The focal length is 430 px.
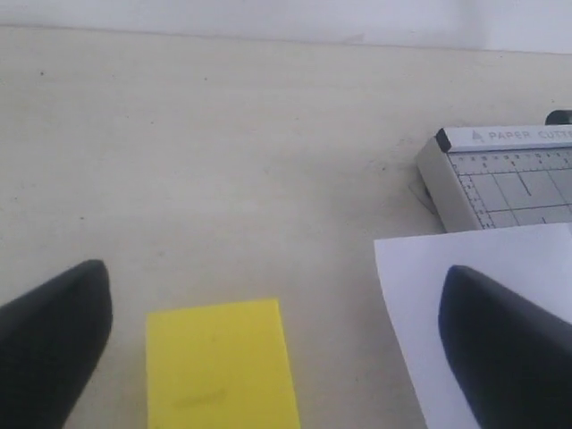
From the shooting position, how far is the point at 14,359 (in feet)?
0.256

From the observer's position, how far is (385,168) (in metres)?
0.350

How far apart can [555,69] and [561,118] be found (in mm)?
141

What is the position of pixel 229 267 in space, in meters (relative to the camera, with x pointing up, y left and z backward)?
(-0.047, 0.033, -0.278)

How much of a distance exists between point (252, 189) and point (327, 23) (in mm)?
188

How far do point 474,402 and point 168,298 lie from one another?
193 mm

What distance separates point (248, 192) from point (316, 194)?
0.051m

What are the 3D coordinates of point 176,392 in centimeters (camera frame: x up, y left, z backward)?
(-8.2, 4.3, -18.1)

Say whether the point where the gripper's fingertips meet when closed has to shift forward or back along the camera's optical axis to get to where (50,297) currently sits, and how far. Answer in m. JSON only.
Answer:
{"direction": "back", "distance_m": 0.030}

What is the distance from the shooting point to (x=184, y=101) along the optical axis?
13.66 inches

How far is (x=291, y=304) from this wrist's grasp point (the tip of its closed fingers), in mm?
157

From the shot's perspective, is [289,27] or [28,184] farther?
[289,27]

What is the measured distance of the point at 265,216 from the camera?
0.304m

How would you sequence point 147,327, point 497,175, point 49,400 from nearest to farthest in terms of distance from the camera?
point 49,400 → point 147,327 → point 497,175

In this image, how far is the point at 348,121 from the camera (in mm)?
371

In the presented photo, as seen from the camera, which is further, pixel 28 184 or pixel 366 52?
pixel 366 52

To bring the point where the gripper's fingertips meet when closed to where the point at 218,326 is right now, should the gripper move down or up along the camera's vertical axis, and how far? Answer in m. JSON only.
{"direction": "down", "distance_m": 0.032}

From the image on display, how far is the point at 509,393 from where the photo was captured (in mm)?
92

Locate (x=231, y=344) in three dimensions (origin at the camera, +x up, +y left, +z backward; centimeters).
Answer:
(-6.7, 2.2, -19.5)

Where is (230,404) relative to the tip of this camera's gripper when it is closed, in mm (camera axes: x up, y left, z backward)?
(-59, 21, -61)

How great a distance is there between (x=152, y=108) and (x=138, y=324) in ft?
0.552

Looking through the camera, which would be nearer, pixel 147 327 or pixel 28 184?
pixel 147 327

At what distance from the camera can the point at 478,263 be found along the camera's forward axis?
0.894 feet

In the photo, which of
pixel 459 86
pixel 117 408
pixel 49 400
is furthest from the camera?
pixel 459 86

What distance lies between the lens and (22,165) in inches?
11.41

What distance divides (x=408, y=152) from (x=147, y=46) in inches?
9.50

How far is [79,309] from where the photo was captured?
0.334 ft
